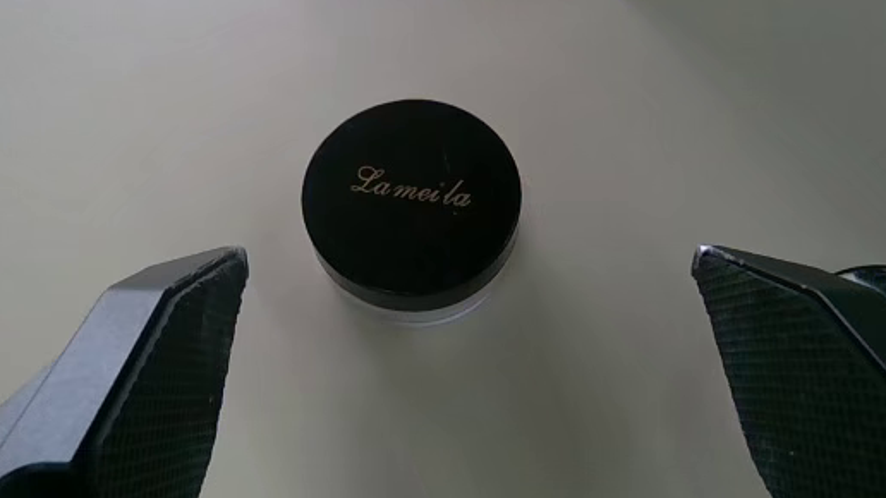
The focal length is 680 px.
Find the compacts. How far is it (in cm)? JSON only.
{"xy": [412, 208], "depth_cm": 15.3}
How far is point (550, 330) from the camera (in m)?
0.162
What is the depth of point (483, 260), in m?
0.148
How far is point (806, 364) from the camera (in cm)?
7.6
